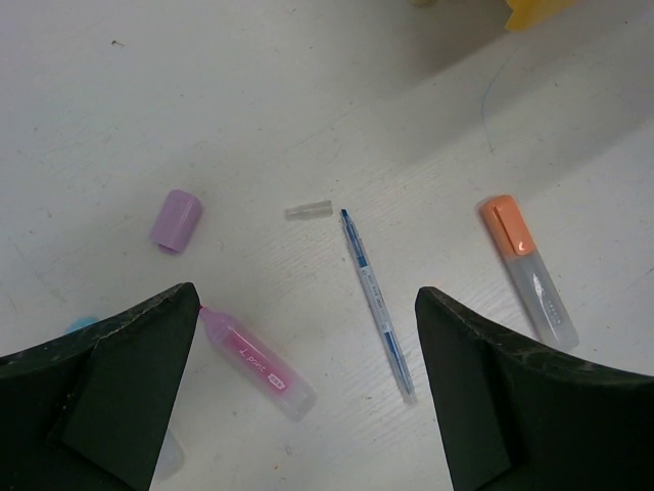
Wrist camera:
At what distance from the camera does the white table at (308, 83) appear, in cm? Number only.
30.8

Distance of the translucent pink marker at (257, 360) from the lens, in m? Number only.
0.270

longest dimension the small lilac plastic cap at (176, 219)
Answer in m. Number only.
0.042

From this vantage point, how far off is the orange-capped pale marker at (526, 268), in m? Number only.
0.284

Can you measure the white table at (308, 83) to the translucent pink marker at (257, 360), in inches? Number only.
8.2

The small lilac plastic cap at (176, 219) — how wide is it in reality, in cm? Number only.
2.6

